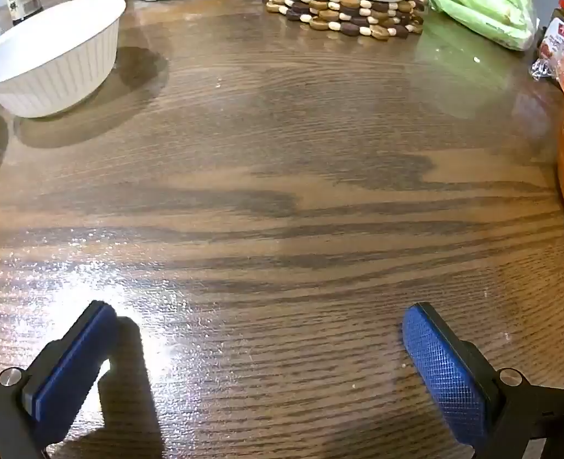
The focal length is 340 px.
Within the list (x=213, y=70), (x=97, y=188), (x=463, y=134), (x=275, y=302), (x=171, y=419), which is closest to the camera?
(x=171, y=419)

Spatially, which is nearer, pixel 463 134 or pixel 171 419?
pixel 171 419

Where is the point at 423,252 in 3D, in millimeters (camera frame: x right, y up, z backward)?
(60, -10, -135)

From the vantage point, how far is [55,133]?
0.16m

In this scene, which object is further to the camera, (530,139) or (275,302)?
(530,139)

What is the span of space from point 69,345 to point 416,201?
0.15 m

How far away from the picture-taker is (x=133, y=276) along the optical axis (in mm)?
122

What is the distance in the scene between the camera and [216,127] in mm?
170

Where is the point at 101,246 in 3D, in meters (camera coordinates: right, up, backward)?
(-0.075, -0.008, -0.128)

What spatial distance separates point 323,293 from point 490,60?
0.29 m

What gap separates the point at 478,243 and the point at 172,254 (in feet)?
0.44

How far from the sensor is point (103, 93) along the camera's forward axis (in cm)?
18.6

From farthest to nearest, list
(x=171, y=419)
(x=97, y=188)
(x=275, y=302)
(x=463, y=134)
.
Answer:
(x=463, y=134), (x=97, y=188), (x=275, y=302), (x=171, y=419)

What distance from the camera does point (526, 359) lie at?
0.11 meters

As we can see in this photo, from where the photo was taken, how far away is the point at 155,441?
9.0 centimetres

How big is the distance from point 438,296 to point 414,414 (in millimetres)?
48

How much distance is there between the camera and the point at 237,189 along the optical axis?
0.484ft

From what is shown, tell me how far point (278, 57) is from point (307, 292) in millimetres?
168

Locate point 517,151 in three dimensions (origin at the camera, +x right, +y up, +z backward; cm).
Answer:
(15.4, 4.7, -17.8)

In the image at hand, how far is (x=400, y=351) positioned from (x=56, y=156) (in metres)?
0.19

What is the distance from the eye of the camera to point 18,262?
11.9 centimetres

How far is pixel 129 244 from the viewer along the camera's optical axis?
0.424 feet

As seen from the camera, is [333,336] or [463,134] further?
[463,134]
